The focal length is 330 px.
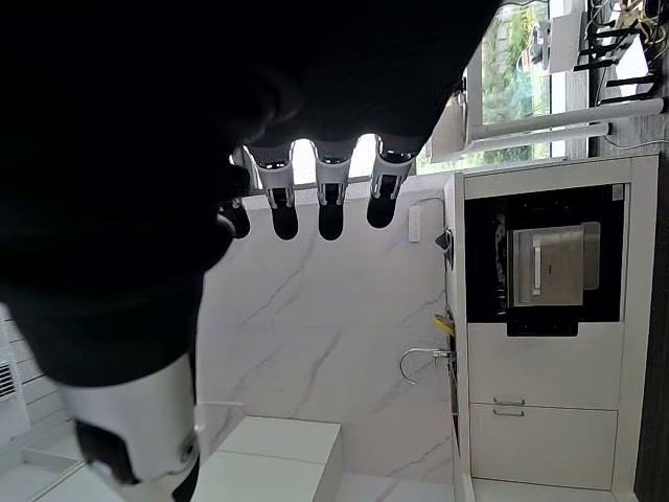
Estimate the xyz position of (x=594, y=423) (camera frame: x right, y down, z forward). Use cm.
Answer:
(88.2, 49.7, 104.8)

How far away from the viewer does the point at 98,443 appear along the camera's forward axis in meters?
0.06

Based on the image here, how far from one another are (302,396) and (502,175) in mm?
1266

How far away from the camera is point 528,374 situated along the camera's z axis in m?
1.08

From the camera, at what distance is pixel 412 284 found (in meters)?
1.40

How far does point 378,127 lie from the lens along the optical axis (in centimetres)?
8.0

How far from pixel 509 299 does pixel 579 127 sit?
26.43 inches

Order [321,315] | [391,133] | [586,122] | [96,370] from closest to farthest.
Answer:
[96,370] → [391,133] → [586,122] → [321,315]

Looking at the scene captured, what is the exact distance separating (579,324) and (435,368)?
56.4 cm

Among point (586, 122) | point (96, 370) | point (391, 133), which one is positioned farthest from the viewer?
point (586, 122)

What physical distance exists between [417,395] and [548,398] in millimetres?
510

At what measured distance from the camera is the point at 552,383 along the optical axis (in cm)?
106.3

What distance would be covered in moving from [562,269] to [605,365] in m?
0.33

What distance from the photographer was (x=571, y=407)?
1059 mm

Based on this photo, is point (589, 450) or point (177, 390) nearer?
point (177, 390)

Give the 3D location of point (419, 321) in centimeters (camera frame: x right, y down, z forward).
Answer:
(43.5, 23.2, 141.1)

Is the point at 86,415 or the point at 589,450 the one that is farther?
the point at 589,450

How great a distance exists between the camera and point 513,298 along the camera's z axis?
1.05m

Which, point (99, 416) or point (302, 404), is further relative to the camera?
point (302, 404)

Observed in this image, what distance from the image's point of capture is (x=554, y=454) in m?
1.09

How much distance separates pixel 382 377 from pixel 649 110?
128.6 cm

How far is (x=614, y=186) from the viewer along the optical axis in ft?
3.09

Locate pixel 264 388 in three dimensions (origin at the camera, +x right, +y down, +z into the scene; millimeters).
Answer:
(-267, 609, 1662)
